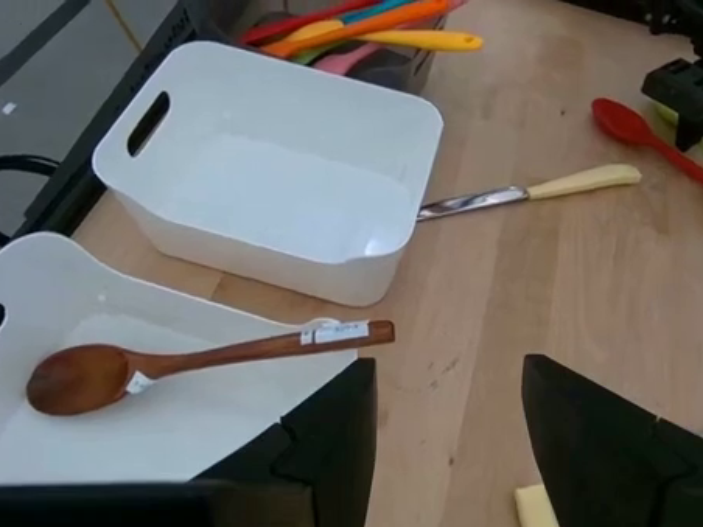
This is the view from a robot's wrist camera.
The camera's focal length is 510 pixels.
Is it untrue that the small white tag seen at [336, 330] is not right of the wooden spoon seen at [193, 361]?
Yes

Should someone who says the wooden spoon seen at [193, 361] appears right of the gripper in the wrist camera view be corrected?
Yes

